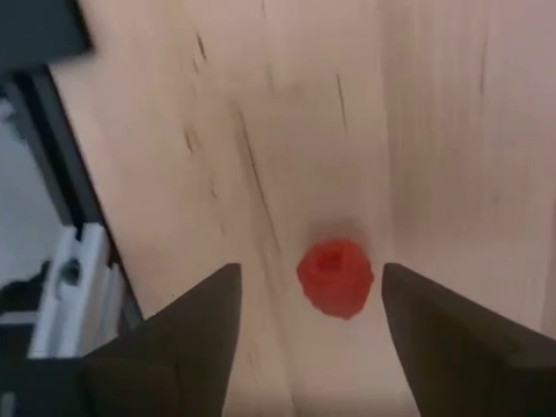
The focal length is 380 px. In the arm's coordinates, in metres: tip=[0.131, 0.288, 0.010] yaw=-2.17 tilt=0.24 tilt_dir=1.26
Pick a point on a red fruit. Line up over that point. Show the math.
Red fruit: pixel (335, 270)
Spot straight below the gripper: (323, 255)
Offset right in the picture ~ 0.004 m
Offset up in the picture ~ -0.003 m
Picture right, in the arm's axes = (cos(yaw), sin(yaw)) = (cos(-2.17), sin(-2.17)) = (-0.564, -0.826)
Picture up, in the arm's axes = (-sin(yaw), cos(yaw)) = (0.826, -0.564)
Move = offset right * picture right + offset up * picture up = 0.004 * (-0.564, -0.826) + (-0.003) * (0.826, -0.564) = (-0.005, -0.002) m
Target = tip + move = (0.131, 0.288) + (-0.005, -0.002) = (0.126, 0.286) m
Distance to move = sqrt((-0.005)**2 + (-0.002)**2) = 0.005 m
Lined up already (within 0.02 m)? 0.005 < 0.02, so yes
